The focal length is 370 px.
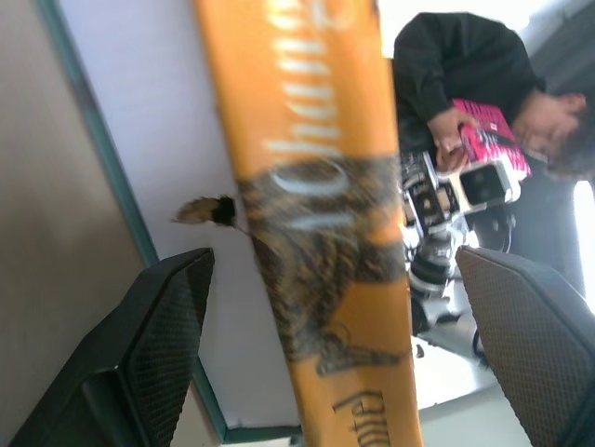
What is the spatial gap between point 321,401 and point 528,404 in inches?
1.76

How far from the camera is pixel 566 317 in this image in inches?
2.42

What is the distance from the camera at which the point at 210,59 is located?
66 mm

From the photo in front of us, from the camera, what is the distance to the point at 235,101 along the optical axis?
68mm

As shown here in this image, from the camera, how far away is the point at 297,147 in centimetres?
7.1

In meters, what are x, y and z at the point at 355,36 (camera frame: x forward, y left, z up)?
(0.062, -0.010, 0.032)

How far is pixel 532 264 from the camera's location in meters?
0.07

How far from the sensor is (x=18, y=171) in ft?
0.23

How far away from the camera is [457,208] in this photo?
1.154ft

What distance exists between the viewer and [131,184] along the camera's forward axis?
0.10m

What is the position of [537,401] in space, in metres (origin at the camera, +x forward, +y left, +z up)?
(0.067, -0.044, -0.033)

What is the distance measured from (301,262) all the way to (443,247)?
13.74 inches

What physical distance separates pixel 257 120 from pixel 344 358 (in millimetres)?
52

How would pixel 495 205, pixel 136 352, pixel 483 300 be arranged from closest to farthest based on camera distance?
pixel 136 352 < pixel 483 300 < pixel 495 205

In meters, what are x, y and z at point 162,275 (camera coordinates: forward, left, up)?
(0.074, 0.027, -0.010)

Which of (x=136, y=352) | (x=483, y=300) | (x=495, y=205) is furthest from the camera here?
(x=495, y=205)

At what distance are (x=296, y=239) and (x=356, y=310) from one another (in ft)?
0.06

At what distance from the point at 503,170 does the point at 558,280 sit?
0.30 meters

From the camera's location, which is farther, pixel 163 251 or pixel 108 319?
pixel 163 251

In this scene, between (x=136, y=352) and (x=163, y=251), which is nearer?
(x=136, y=352)

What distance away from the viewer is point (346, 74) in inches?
2.54

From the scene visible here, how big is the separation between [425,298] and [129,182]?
1.272ft

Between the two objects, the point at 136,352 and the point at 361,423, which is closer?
the point at 136,352
